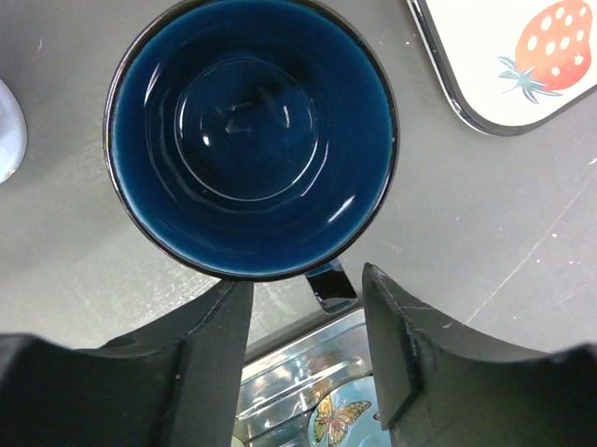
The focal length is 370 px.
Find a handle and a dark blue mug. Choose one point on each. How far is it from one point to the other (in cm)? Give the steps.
Handle: at (334, 292), depth ≈ 14.0 cm
Dark blue mug: at (252, 125), depth ≈ 15.5 cm
Gap in the image plane ≈ 7.6 cm
Depth gap = 15.5 − 14.0 = 1.5 cm
Distance = √(gap in the image plane² + depth gap²) = √(7.6² + 1.5²) = 7.7 cm
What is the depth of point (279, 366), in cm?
23.8
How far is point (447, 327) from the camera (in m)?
0.08
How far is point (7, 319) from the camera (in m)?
0.20
